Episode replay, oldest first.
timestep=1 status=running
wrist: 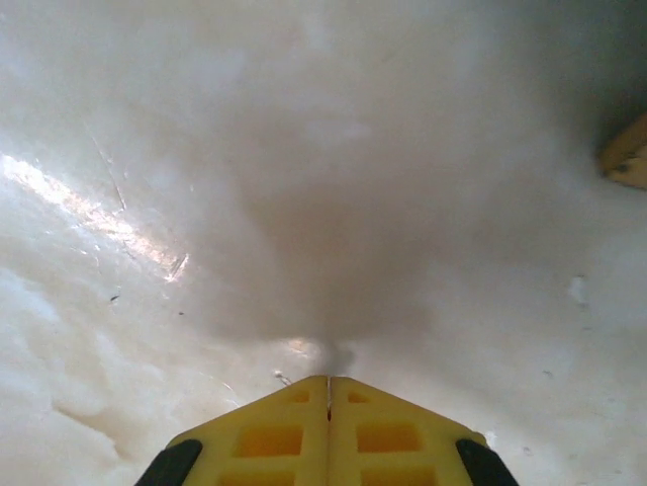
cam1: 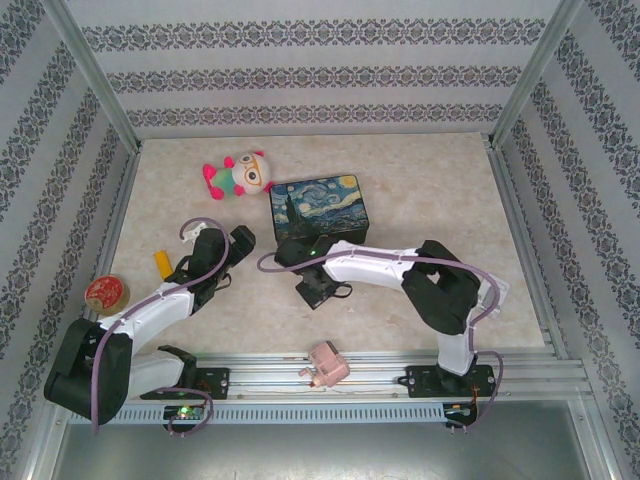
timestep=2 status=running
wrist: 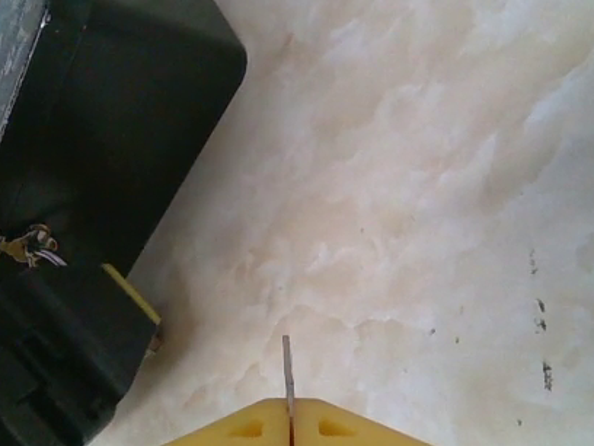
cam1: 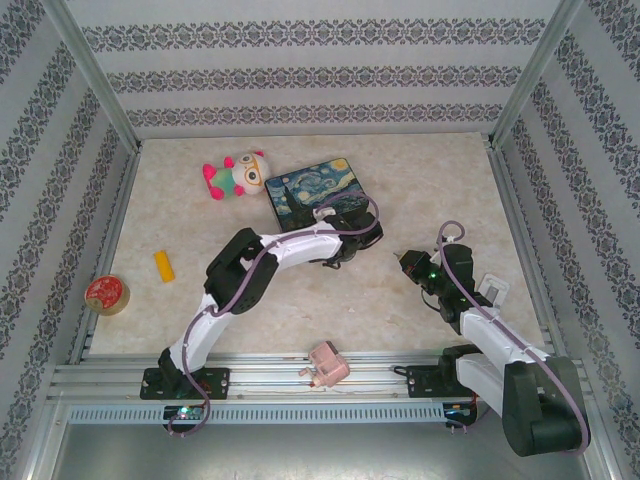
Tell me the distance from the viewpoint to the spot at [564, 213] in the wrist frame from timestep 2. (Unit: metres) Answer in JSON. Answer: {"estimate_m": 0.138}
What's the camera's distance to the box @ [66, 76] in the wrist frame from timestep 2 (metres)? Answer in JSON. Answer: {"estimate_m": 0.209}
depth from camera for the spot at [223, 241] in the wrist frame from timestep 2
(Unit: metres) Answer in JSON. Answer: {"estimate_m": 0.246}
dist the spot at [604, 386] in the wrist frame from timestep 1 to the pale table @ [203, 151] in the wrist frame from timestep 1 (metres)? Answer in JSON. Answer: {"estimate_m": 0.137}
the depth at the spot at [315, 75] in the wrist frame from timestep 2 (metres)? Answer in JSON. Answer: {"estimate_m": 0.213}
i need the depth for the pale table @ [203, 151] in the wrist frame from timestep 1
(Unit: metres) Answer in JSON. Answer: {"estimate_m": 0.088}
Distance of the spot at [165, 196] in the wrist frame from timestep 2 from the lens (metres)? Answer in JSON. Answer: {"estimate_m": 0.279}
